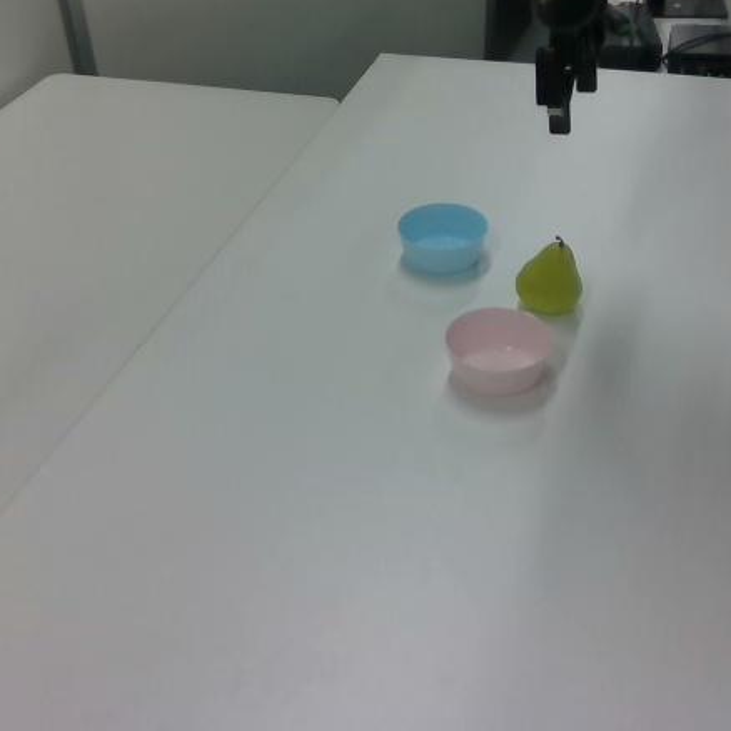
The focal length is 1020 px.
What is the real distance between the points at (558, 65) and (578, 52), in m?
0.045
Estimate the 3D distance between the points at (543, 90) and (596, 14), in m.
0.088
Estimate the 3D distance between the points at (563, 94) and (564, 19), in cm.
7.2
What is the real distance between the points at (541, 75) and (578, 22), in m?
0.061
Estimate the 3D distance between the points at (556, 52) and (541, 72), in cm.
2.5
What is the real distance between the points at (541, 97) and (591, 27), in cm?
9.6
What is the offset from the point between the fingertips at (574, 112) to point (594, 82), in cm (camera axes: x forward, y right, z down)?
1.4, 2.6, -3.6
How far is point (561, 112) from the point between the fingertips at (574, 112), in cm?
6.5
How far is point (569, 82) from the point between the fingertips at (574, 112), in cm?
7.5
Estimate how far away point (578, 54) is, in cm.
103.3
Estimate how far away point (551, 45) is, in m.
1.018
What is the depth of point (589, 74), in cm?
111.8
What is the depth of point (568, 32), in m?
1.019
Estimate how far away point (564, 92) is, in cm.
103.9
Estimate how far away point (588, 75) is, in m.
1.120
